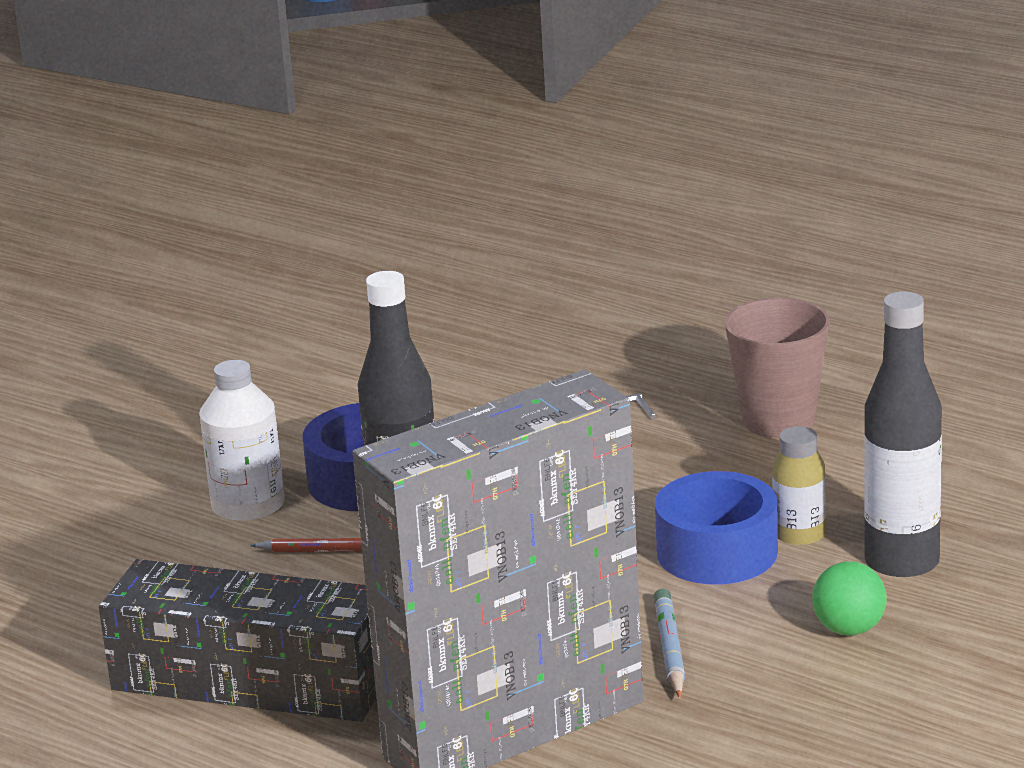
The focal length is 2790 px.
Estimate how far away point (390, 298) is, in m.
2.218
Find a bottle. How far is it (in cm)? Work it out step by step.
Location: (902, 449)
Opposite edges: (864, 434), (941, 434)
Size in pixels = 941 - 864 = 77 px
Real size ≈ 5.9 cm
Depth = focal length × real size / size in pixels = 2790 × 5.9 / 77 = 213.8 cm
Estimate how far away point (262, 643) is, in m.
2.077
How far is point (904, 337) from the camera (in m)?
2.137
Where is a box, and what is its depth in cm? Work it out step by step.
Location: (502, 574)
Opposite edges: (366, 585), (636, 558)
Size in pixels = √((636 - 366)² + (585 - 558)²) = 271 px
Real size ≈ 20.3 cm
Depth = focal length × real size / size in pixels = 2790 × 20.3 / 271 = 209.0 cm
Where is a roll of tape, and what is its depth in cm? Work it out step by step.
Location: (716, 527)
Opposite edges: (656, 530), (776, 525)
Size in pixels = √((776 - 656)² + (530 - 525)²) = 120 px
Real size ≈ 9.6 cm
Depth = focal length × real size / size in pixels = 2790 × 9.6 / 120 = 223.2 cm
